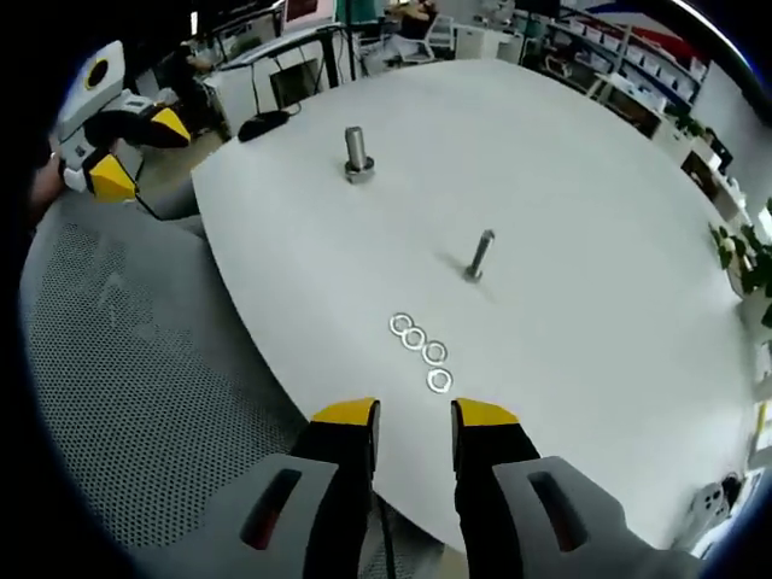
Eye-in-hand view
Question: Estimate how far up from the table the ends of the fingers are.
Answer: 5.2 centimeters

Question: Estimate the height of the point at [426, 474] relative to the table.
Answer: 0.0 centimeters

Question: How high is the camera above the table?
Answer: 19.1 centimeters

